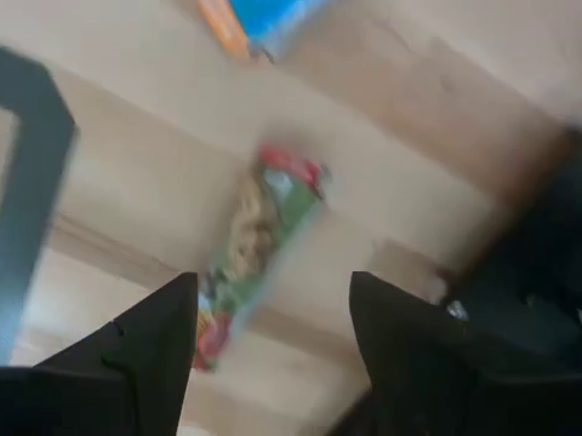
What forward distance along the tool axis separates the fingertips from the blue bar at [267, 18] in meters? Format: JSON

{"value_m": 0.063}

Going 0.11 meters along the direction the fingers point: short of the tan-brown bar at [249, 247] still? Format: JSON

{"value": false}

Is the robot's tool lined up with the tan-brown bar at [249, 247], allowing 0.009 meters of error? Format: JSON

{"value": false}

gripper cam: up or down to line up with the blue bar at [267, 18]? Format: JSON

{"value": "up"}

